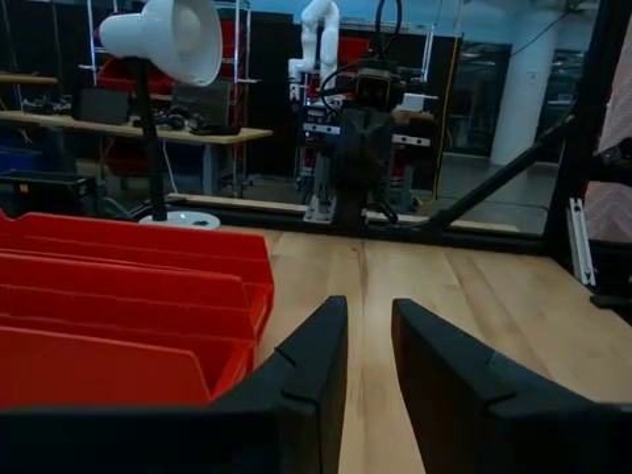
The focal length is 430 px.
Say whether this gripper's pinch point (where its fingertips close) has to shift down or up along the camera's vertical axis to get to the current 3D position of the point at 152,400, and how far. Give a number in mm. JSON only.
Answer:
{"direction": "down", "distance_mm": 77}

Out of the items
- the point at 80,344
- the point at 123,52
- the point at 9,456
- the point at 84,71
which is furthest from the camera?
the point at 84,71

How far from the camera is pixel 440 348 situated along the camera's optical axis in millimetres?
74

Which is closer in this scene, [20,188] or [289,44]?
[20,188]

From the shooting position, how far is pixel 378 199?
76.1 centimetres

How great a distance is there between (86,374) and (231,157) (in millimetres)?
3001

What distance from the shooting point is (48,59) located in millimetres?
3424

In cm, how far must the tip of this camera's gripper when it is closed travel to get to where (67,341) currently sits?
21.1

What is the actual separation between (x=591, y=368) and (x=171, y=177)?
2.929 m

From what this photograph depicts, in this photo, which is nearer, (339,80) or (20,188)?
(339,80)

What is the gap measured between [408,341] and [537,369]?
15.68 inches

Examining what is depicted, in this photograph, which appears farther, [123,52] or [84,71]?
[84,71]

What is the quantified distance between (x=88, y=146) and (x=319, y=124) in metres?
3.325

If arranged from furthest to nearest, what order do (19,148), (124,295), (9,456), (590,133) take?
(19,148)
(590,133)
(124,295)
(9,456)

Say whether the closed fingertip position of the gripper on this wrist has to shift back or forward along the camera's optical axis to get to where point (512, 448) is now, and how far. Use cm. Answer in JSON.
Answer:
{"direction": "back", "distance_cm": 5.9}

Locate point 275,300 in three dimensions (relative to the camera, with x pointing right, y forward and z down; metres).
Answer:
(-0.048, 0.517, 0.077)

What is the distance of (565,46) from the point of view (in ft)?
11.529

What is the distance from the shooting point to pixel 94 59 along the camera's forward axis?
329.1cm

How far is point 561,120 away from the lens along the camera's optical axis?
69.7 cm

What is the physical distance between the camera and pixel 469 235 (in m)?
0.766

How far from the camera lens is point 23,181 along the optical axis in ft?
7.229

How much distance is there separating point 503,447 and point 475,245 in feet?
2.431

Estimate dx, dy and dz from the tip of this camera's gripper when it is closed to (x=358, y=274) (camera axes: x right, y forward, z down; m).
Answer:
(0.048, 0.502, 0.034)

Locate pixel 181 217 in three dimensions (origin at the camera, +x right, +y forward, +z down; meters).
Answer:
(-0.221, 0.709, -0.031)

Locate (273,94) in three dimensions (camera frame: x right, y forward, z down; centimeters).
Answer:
(-34.9, 352.3, -117.4)

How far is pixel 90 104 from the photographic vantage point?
2.776 metres

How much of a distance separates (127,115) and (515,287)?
272.4 cm
